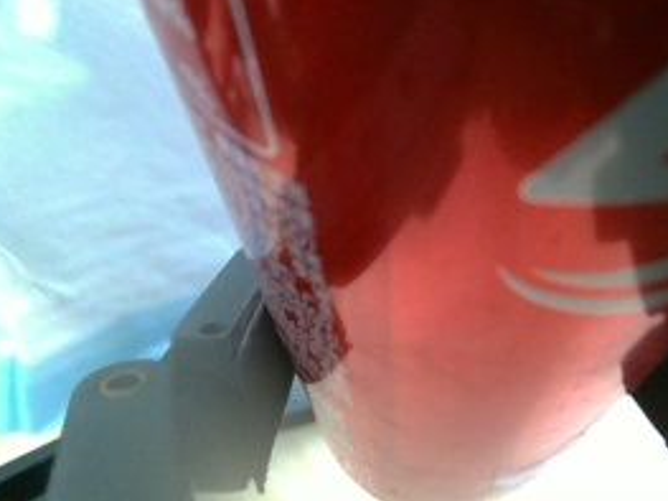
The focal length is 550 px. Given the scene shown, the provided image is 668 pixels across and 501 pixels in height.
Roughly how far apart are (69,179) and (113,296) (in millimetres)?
47

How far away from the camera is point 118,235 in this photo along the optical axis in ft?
0.54

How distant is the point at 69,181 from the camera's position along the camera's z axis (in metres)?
0.15

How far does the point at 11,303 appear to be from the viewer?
0.577 ft

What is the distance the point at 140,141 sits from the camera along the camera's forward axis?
0.470ft

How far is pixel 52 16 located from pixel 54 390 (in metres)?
0.13

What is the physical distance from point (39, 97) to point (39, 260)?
0.173ft

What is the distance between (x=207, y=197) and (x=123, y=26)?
5.0 centimetres

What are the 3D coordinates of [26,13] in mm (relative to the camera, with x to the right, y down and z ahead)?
(-62, -48, 119)

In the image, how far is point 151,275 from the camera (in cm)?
17.8

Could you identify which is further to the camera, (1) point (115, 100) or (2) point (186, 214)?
(2) point (186, 214)

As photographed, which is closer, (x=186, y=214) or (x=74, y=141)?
(x=74, y=141)

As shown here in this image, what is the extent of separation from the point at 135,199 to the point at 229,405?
9.5 centimetres

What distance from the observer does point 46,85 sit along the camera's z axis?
5.07 inches

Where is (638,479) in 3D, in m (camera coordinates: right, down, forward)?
(0.139, 0.105, 0.237)

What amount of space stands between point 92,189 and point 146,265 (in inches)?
1.29

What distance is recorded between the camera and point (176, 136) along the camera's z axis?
145 millimetres

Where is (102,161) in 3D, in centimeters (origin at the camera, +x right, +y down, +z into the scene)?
(-5.7, -2.2, 14.5)

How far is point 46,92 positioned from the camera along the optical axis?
130 millimetres

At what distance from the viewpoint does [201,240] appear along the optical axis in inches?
6.77
